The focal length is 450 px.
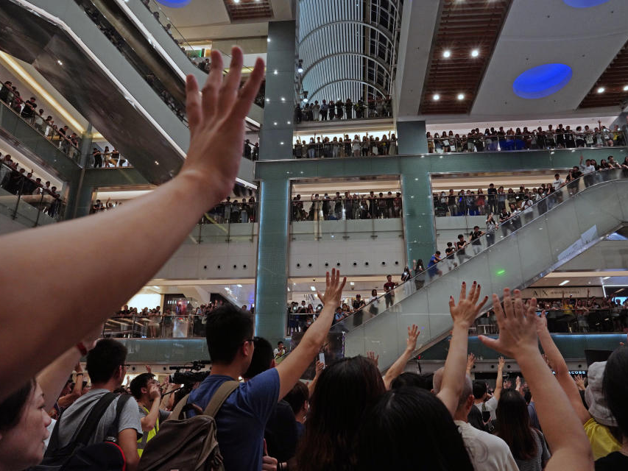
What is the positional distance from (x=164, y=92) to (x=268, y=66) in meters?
4.59

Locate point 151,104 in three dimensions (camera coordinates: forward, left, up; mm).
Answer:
(14127, 5120, 4113)

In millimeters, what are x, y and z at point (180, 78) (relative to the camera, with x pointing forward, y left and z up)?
(16884, 5043, 5917)

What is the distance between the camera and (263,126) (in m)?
18.0

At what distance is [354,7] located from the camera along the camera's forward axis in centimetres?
2153

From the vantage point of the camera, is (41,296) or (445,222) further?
(445,222)

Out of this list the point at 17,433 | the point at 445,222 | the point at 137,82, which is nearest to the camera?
the point at 17,433

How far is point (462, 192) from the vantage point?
55.2 feet

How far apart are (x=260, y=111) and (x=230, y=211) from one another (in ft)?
16.4

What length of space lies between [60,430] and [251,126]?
1847 centimetres

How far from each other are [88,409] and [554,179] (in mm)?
19123

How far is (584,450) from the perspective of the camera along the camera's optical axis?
123cm

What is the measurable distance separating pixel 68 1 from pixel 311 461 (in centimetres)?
1344

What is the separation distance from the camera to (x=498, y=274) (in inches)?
393

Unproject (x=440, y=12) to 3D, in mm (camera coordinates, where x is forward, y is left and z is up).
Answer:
(13257, -3769, 6646)

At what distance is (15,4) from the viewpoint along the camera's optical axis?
10152 millimetres

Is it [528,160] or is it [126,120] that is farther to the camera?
[528,160]

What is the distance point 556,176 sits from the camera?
52.2 ft

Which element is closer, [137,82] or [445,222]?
[137,82]

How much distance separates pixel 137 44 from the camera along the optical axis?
15.3 meters

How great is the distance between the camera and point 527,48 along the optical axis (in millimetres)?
14543

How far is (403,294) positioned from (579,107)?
13654 mm

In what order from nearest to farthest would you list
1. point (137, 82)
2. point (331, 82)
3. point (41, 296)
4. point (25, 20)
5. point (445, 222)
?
1. point (41, 296)
2. point (25, 20)
3. point (137, 82)
4. point (445, 222)
5. point (331, 82)
